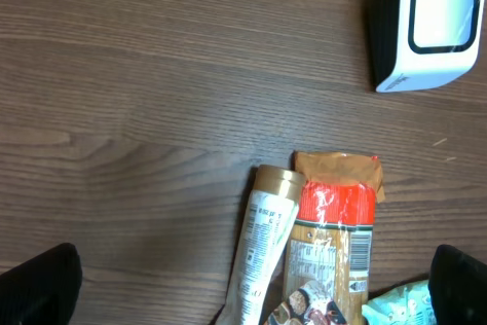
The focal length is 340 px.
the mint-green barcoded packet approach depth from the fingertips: 16.0 cm.
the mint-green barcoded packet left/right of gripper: Right.
